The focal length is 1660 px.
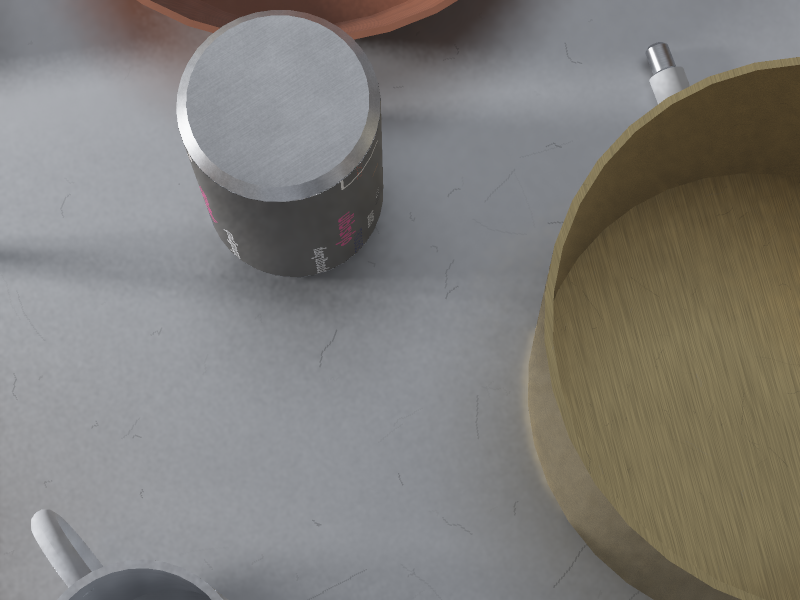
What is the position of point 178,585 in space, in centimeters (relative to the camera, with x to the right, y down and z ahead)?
(-8.5, 10.9, 63.5)

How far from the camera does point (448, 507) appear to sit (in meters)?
0.669

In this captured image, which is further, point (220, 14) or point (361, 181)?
point (220, 14)

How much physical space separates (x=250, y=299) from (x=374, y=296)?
0.170 ft

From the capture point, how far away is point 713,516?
66.4 cm

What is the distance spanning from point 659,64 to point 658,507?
0.188m

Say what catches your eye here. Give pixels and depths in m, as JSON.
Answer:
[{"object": "can", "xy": [285, 140], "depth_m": 0.592}]

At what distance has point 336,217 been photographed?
0.628 metres

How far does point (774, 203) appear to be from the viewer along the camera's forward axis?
2.288 feet

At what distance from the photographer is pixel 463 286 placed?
692mm

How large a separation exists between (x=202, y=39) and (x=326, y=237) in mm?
130

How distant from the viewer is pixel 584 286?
68.8 centimetres

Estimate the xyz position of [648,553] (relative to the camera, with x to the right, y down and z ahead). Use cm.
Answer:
(8.5, 8.7, 56.8)

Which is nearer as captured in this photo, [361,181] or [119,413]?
[361,181]

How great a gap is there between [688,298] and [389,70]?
16.1 centimetres

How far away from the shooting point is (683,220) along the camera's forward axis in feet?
2.282

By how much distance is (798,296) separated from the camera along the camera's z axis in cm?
68.7
